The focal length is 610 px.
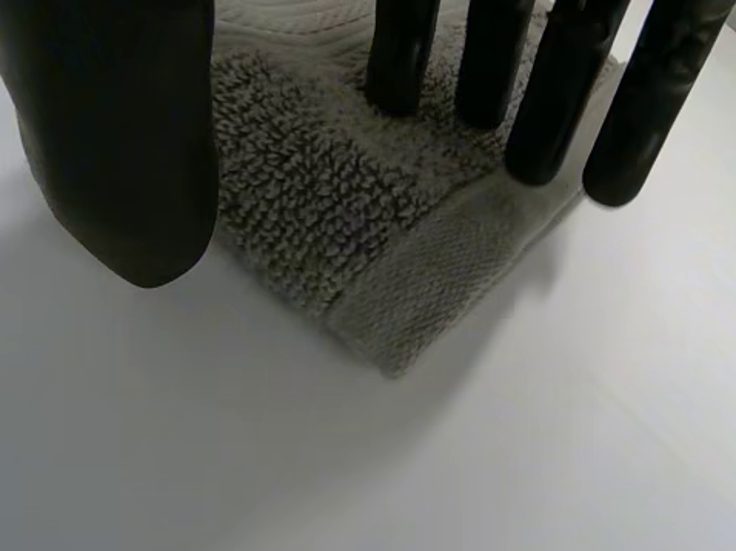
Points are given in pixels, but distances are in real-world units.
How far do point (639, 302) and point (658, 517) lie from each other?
68 mm

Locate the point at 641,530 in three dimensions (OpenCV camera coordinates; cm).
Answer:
(7.3, 6.8, 16.0)

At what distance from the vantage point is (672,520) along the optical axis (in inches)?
6.52

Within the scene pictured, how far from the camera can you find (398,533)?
14.0 centimetres

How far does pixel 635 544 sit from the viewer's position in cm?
15.8

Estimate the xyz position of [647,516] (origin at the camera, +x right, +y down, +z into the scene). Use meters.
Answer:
(0.076, 0.066, 0.163)

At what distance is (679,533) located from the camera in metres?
0.165

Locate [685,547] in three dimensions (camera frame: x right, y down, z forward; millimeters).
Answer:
(87, 75, 164)

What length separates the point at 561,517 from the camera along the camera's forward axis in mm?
153

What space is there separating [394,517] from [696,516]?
0.093 metres

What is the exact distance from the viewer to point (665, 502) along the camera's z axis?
16.8cm

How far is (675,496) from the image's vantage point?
0.170 meters

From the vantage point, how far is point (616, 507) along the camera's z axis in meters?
0.161

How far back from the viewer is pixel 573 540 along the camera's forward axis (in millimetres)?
151
